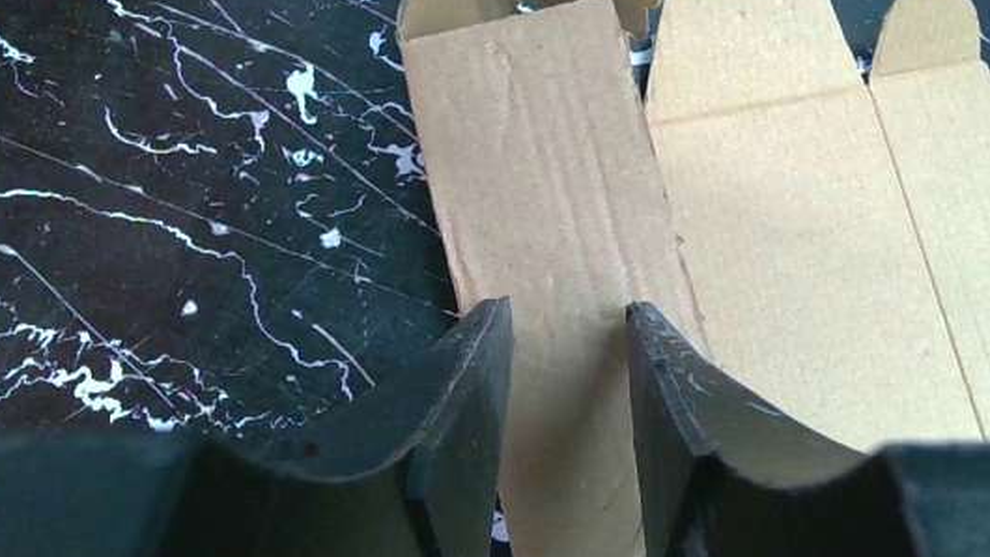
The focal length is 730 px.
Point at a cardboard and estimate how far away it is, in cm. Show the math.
Location: (546, 189)
Edge pixels: (450, 266), (675, 240)
Apparent span = √((675 - 450)² + (266 - 240)²) = 226 px
Real span ≈ 4.8 cm
Distance from the camera = focal length · real span / apparent span = 730 · 4.8 / 226 = 15.5 cm
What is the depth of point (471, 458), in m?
0.09
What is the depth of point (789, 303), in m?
0.25
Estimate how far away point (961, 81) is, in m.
0.27
